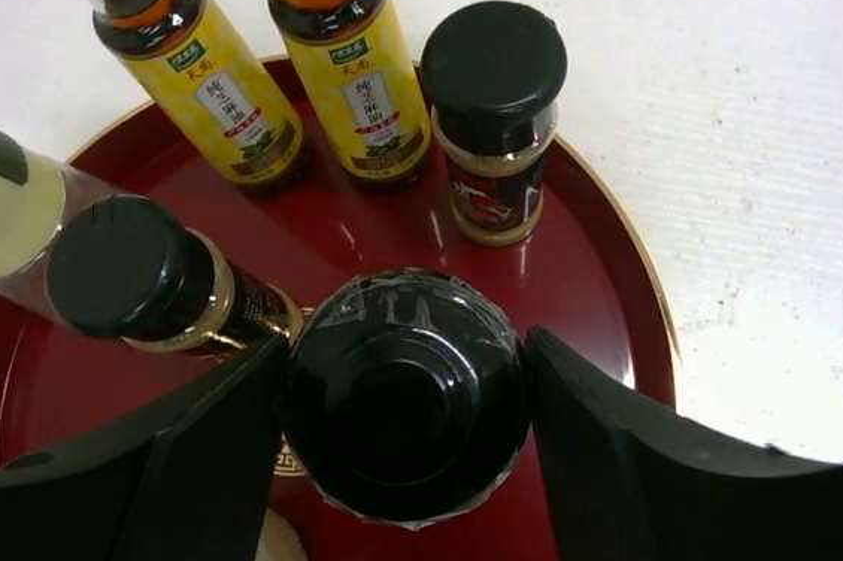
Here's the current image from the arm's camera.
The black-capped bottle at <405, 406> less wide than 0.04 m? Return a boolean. False
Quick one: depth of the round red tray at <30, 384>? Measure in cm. 27 cm or so.
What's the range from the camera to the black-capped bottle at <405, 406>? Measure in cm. 12 cm from the camera.
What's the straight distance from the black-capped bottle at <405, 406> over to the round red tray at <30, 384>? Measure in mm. The distance is about 231 mm.
